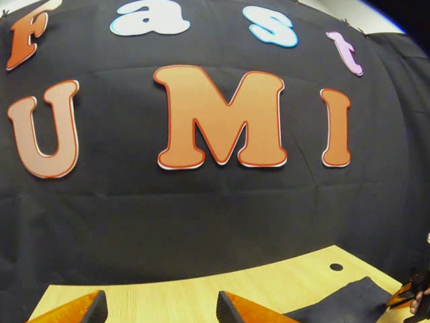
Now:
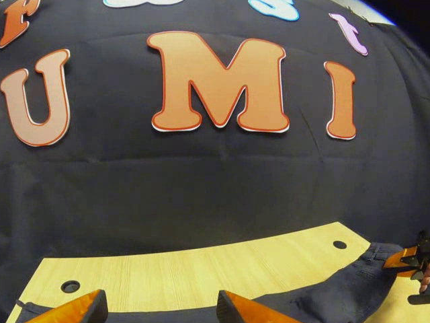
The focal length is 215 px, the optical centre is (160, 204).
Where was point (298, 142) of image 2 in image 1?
[295, 173]
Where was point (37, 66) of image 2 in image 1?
[45, 96]
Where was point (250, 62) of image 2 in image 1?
[251, 97]
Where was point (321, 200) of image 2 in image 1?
[317, 226]
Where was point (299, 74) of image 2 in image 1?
[297, 104]
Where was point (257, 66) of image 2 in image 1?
[257, 101]
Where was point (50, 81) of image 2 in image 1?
[59, 113]
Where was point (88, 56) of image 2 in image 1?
[96, 88]
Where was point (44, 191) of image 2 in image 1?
[51, 221]
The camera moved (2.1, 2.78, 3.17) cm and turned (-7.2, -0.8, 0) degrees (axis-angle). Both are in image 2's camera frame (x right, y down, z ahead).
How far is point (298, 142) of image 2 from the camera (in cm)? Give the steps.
Same point in image 1: (295, 173)
Lens distortion: too large to triangulate
Depth ~ 51.2 cm
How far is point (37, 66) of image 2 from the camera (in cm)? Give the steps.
Same point in image 1: (45, 96)
Lens distortion: too large to triangulate
Depth ~ 39.7 cm
